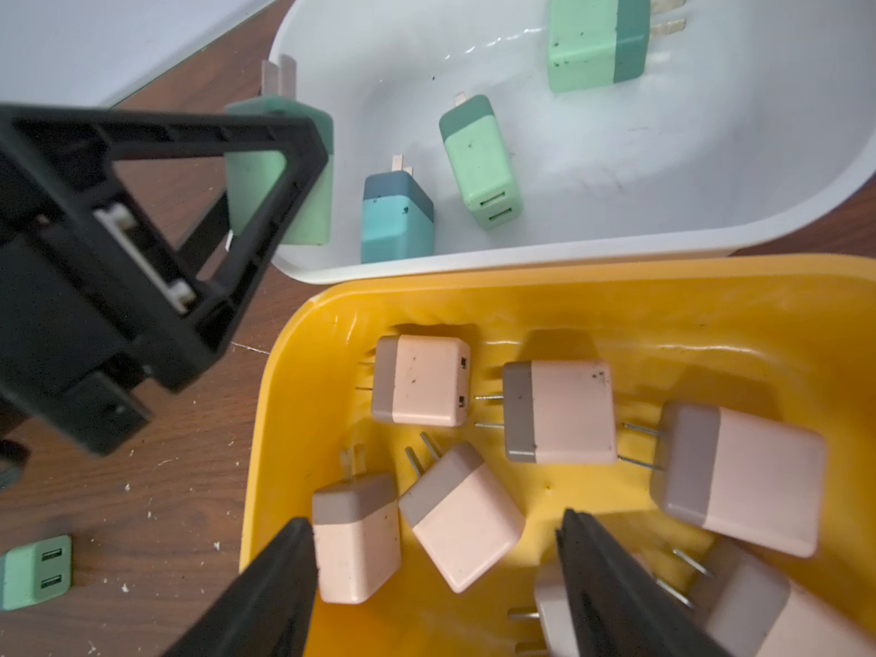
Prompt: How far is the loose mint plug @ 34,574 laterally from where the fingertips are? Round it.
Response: 12 in to the left, roughly.

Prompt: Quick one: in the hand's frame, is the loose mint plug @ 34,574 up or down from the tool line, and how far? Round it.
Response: The gripper should go 8 in down.

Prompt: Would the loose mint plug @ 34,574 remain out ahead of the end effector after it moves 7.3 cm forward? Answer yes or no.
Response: yes

